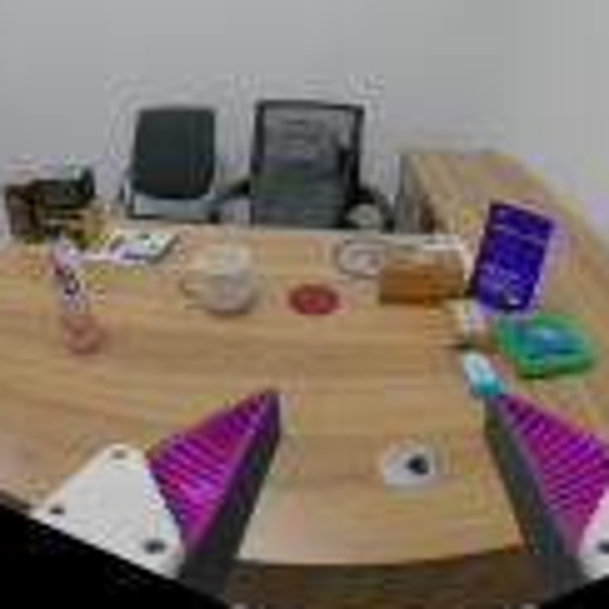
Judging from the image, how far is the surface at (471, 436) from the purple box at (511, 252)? 35.0 cm
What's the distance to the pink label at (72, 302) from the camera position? 58.3 cm
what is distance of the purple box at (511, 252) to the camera 69.8 cm
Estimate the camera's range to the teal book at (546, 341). 62.7 cm
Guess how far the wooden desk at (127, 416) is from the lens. 54.3 cm
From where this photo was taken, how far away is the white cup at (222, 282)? 68.6 cm
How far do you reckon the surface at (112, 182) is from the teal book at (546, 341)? 214.6 cm
